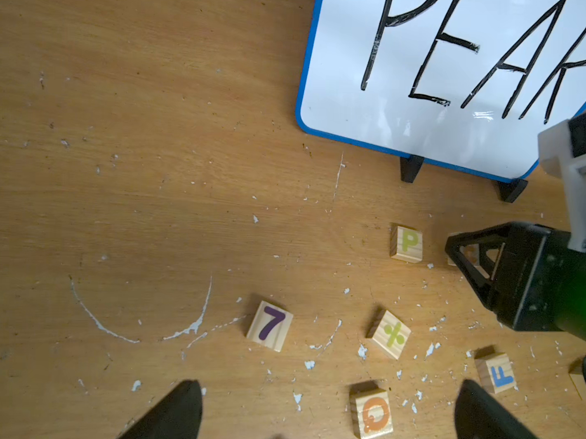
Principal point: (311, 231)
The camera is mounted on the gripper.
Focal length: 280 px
1. Estimate where the blue-framed whiteboard reading PEAR is relative to the camera in 3D, returning x, y, z in centimeters with axes x right, y down, z forward.
(11.7, -14.4, 26.4)
